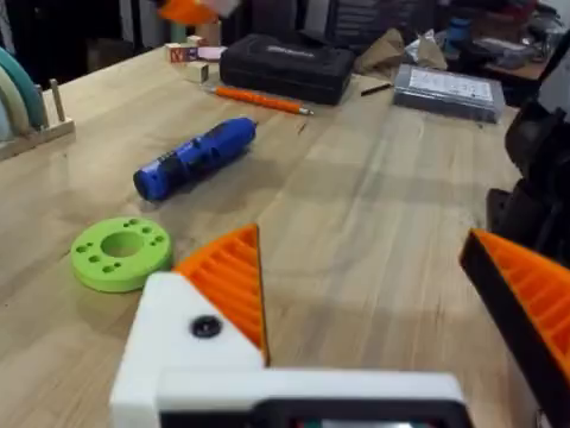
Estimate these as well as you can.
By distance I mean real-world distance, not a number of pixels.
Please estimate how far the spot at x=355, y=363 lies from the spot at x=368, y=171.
31.9 centimeters
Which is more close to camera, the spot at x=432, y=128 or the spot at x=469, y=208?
the spot at x=469, y=208
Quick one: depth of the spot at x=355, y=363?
34.1 centimeters
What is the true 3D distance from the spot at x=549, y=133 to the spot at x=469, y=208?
18.9 centimeters
